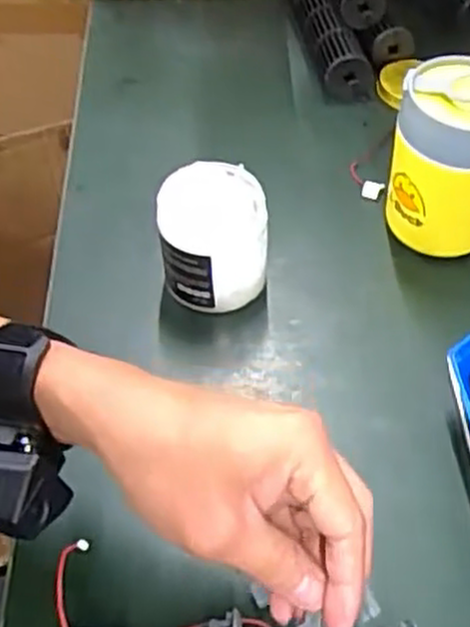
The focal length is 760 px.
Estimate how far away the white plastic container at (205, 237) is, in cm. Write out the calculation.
Edges: (212, 160), (212, 313)
Real size ≈ 10.9 cm
Apparent size = 313 − 160 = 153 px
Depth = focal length × real size / apparent size = 760 × 10.9 / 153 = 54.1 cm
